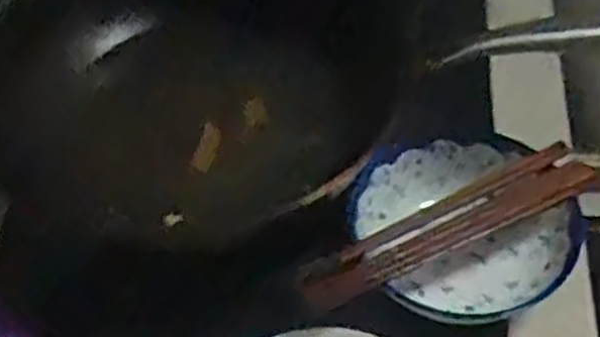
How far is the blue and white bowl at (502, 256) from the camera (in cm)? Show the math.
Edges: (350, 228), (586, 228)
Physical size ~ 18.3 cm
Size in pixels = 586 - 350 = 236 px
Focal length ~ 800 px
Depth = focal length * physical size / size in pixels = 800 * 18.3 / 236 = 62.0 cm
